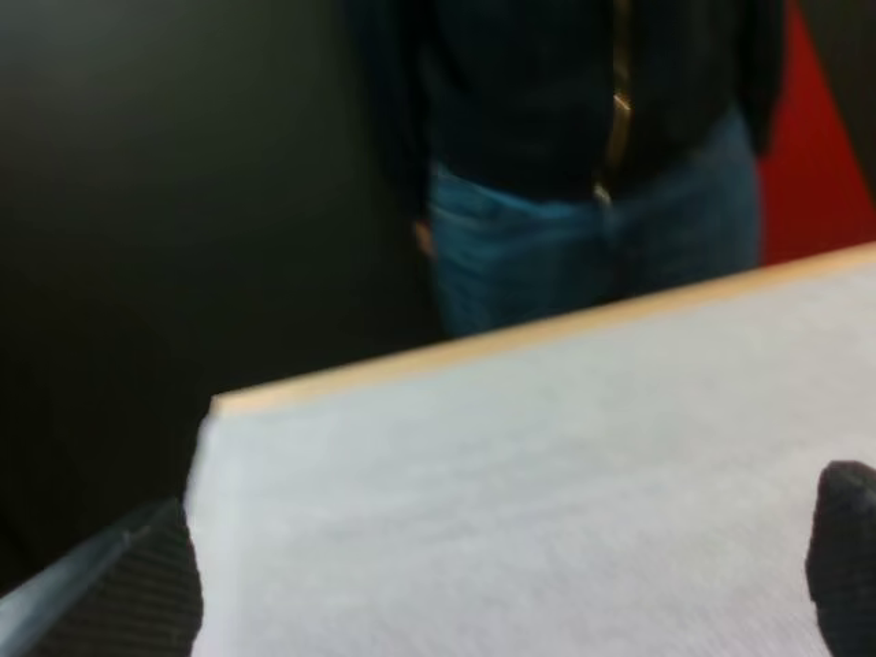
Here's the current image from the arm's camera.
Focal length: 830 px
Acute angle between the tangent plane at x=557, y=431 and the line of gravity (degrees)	90
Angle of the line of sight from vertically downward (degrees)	62
